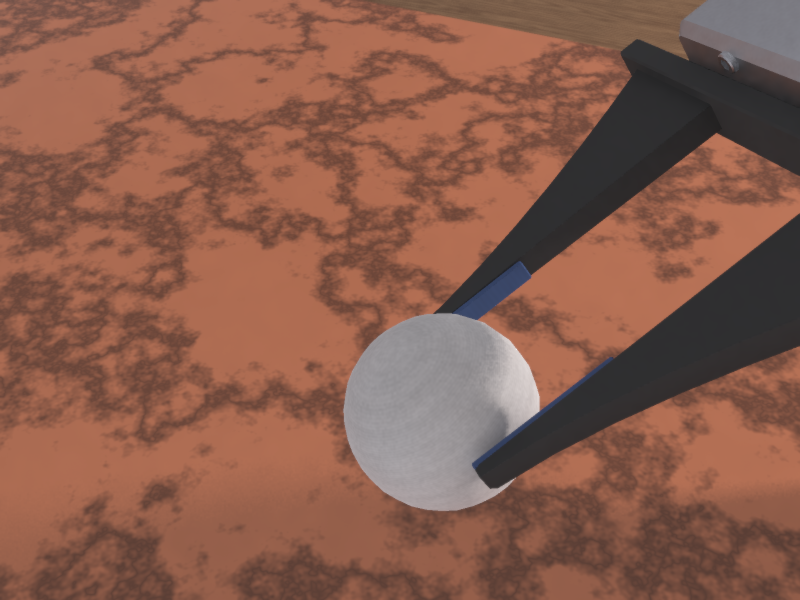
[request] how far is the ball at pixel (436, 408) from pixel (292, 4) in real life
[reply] 39.2in
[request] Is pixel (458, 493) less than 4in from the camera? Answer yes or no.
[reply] No
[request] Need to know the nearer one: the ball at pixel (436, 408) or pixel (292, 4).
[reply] The ball at pixel (436, 408)
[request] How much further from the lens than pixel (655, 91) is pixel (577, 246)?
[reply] 19.4in
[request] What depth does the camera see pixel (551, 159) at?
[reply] 31.6in
